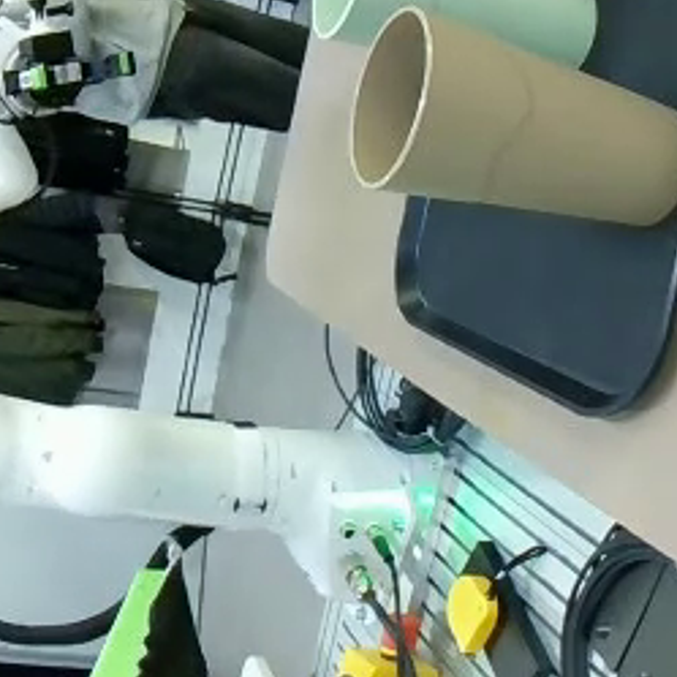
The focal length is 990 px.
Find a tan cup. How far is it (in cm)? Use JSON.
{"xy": [466, 118], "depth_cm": 42.2}
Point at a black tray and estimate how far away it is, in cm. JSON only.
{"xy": [561, 300], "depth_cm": 58.5}
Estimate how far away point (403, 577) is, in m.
0.99
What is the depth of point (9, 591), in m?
4.16
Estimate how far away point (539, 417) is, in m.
0.59
